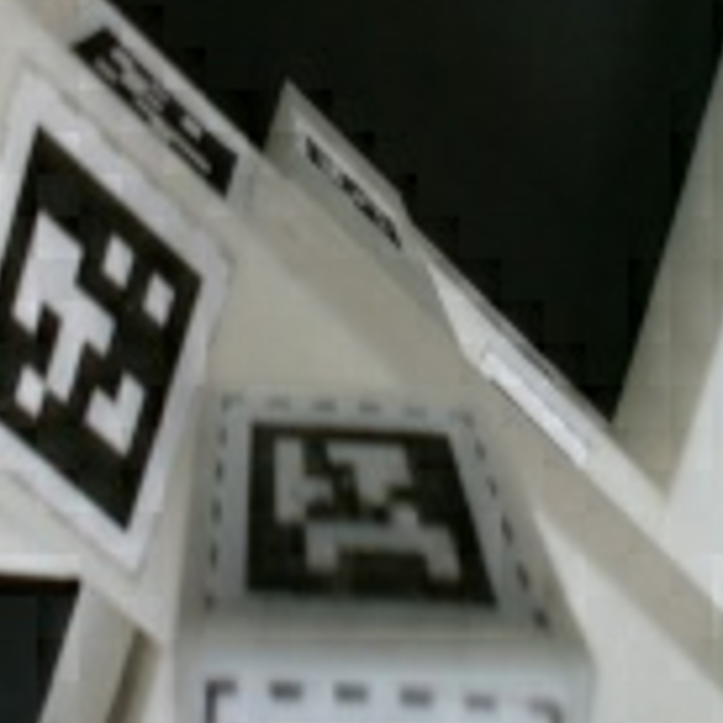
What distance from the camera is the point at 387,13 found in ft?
0.610

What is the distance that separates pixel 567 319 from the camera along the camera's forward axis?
0.201 m

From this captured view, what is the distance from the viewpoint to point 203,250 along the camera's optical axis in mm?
91

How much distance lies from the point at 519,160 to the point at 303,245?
105 millimetres

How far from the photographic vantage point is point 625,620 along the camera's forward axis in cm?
10.4

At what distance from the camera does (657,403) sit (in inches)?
7.46

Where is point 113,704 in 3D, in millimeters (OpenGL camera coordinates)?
(-33, -26, -109)

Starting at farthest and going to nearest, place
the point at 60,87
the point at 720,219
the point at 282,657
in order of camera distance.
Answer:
the point at 720,219 > the point at 60,87 > the point at 282,657

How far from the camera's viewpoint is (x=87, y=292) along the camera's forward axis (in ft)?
0.300

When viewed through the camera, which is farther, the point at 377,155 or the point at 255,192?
the point at 377,155

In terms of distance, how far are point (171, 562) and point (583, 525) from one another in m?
0.051

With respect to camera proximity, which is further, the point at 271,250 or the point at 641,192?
the point at 641,192

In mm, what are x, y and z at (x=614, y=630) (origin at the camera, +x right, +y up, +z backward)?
(31, -18, -104)

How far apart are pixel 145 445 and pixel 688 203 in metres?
0.142

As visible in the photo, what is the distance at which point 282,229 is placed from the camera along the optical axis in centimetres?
9.8

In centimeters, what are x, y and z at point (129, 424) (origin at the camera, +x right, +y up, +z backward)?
(-2.7, -0.4, -9.4)

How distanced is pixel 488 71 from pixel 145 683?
119 mm

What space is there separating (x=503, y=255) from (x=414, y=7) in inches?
1.52

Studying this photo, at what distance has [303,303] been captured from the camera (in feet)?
0.306

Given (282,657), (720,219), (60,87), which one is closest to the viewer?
(282,657)

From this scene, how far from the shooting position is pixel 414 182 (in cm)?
19.3

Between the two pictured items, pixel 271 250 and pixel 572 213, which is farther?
pixel 572 213

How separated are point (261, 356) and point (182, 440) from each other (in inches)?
0.43
